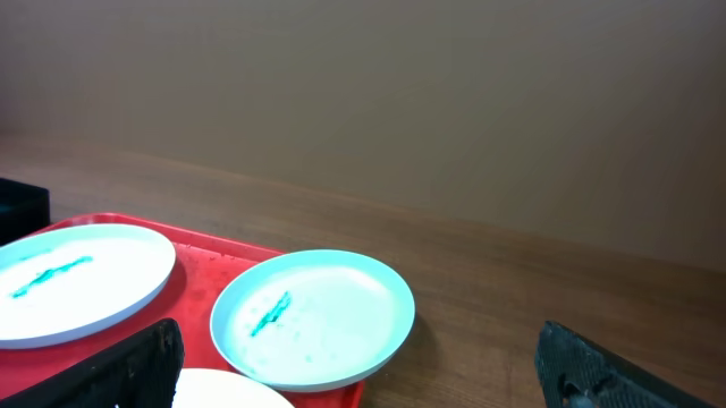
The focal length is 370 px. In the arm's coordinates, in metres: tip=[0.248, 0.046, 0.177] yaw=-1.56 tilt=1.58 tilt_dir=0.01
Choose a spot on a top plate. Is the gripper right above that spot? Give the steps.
Top plate: at (311, 323)
Spot straight below the gripper: below the image
Offset right in the image ~ -0.026 m
Offset up in the image ~ 0.193 m
Image right, in the arm's axes = (cos(yaw), sin(yaw)) = (cos(-1.56), sin(-1.56)) = (0.011, -1.000)
Image up, in the arm's axes = (-sin(yaw), cos(yaw)) = (1.000, 0.011)
Move = offset right * image right + offset up * image up = -0.026 * (0.011, -1.000) + 0.193 * (1.000, 0.011) = (0.193, 0.028) m
Target = tip + move = (0.248, 0.046) + (0.193, 0.028) = (0.441, 0.074) m
Length of the move = sqrt(0.193**2 + 0.028**2) = 0.195 m
Lined up (within 0.02 m)? 0.195 >= 0.02, so no
